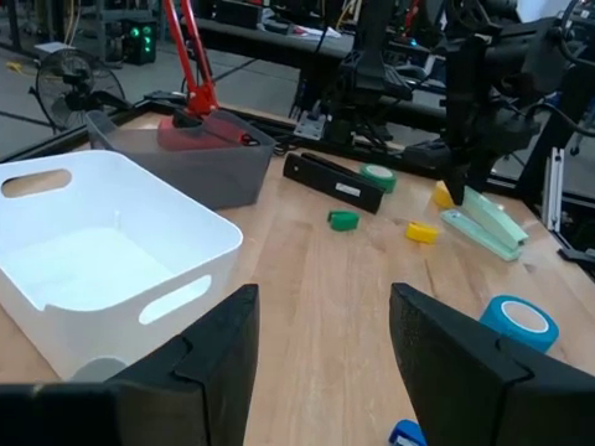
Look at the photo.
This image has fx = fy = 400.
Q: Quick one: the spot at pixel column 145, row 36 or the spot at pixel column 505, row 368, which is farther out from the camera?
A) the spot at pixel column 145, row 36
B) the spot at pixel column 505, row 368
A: A
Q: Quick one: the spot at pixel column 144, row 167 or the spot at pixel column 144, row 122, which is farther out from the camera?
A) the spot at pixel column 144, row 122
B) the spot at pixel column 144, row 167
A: A
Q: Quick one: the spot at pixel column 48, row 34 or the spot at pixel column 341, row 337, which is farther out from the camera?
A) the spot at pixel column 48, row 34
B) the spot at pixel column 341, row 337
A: A
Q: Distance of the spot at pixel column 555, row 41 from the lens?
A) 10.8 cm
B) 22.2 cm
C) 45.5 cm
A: C
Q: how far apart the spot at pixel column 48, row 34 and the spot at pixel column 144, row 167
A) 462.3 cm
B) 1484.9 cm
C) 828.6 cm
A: A
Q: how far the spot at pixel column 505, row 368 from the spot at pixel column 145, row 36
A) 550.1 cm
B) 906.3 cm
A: A
